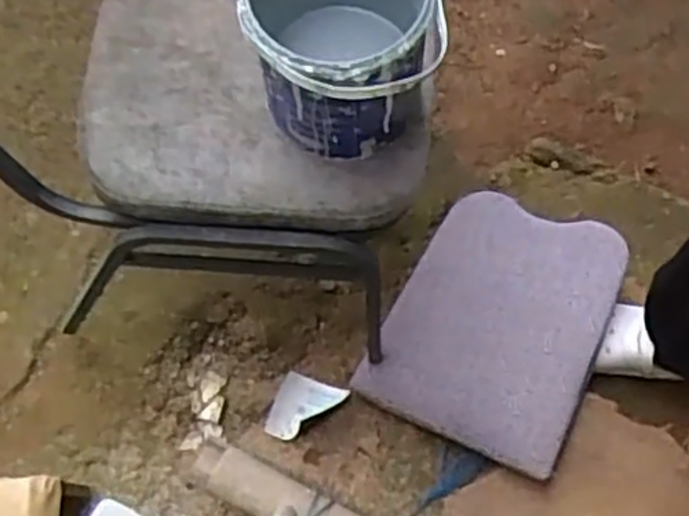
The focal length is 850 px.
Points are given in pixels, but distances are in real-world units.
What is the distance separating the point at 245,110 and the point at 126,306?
47.1 centimetres

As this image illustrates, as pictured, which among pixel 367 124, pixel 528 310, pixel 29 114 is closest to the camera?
pixel 367 124

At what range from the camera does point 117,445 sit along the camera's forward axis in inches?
49.98

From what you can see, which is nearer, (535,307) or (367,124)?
(367,124)

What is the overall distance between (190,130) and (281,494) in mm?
504

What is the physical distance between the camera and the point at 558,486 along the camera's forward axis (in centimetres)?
118.3

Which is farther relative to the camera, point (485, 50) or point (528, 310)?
point (485, 50)

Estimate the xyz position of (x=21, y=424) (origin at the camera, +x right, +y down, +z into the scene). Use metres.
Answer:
(-0.465, 0.240, 1.259)

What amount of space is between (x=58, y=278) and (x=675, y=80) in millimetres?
1081

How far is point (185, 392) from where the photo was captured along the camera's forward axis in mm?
1303

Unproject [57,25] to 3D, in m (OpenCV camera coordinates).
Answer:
(-0.478, -0.388, 1.432)

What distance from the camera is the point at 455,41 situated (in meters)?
1.519

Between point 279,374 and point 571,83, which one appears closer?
point 279,374

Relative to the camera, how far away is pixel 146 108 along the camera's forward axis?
37.69 inches

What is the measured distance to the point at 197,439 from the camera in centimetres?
129.0

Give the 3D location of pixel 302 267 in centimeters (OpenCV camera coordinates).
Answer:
(-5.1, 1.2, 103.8)

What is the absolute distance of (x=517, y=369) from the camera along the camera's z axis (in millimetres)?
1204

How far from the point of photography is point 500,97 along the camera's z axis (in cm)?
144.8

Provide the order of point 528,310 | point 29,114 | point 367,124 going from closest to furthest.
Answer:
point 367,124, point 528,310, point 29,114

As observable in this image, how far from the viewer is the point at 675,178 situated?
1419mm

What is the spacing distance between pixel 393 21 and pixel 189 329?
0.605 meters

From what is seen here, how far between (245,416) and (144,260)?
0.382m

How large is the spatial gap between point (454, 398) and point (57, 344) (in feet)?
1.930
